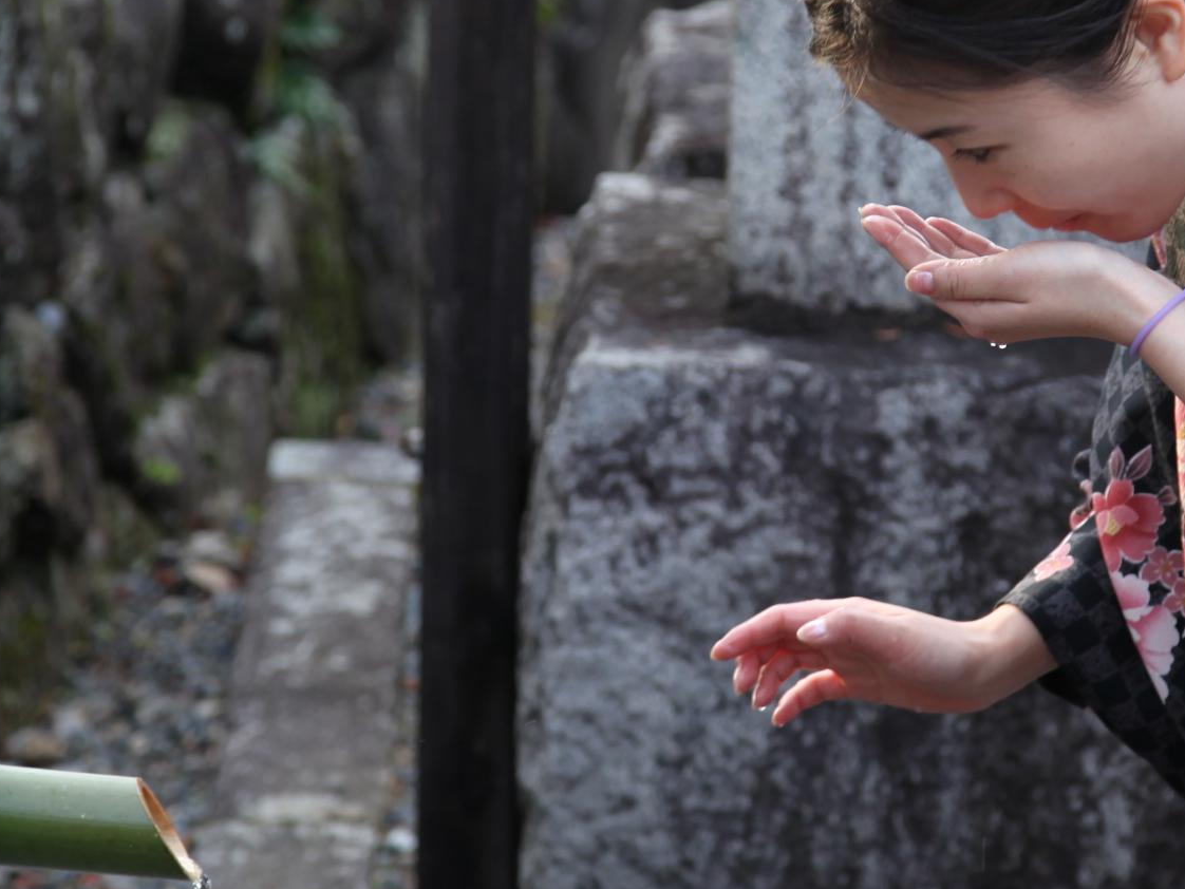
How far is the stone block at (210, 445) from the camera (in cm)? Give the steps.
Edges: (217, 351), (217, 522)
Real size ≈ 34.7 cm
Apparent size = 522 - 351 = 171 px
Focal length ≈ 2760 px
Depth = focal length * real size / apparent size = 2760 * 34.7 / 171 = 560.1 cm
